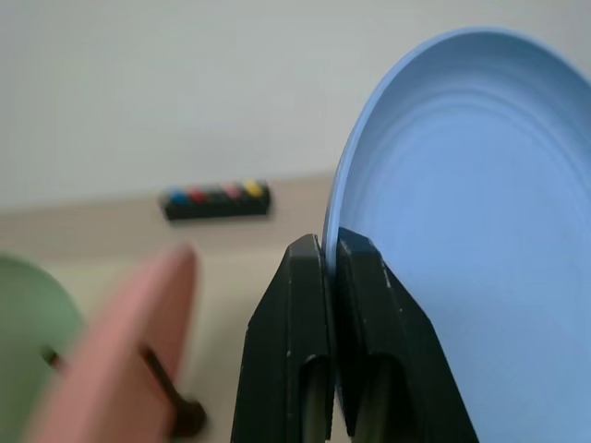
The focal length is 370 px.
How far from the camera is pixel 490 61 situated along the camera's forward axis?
0.471 ft

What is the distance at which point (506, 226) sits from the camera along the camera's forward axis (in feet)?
0.487

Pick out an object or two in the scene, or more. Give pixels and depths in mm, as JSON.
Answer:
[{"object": "blue plate", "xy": [471, 212], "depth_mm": 142}]

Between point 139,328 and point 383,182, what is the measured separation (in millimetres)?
128

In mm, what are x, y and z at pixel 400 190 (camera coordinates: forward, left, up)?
(131, -39, 12)

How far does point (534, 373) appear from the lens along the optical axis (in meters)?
0.138

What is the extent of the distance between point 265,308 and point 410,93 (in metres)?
0.098

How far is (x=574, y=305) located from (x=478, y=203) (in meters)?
0.063

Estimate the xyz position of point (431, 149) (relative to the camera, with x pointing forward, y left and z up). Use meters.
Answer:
(0.139, -0.054, 0.029)

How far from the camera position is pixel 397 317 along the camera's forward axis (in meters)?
0.065

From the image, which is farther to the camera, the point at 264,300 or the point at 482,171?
the point at 482,171

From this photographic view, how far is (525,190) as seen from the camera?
0.157 metres

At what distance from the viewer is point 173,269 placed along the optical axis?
20.7 cm

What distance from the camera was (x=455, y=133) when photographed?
0.473ft

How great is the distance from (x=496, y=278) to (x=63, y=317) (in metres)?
0.282

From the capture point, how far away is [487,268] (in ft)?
0.460

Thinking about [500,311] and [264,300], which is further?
[500,311]
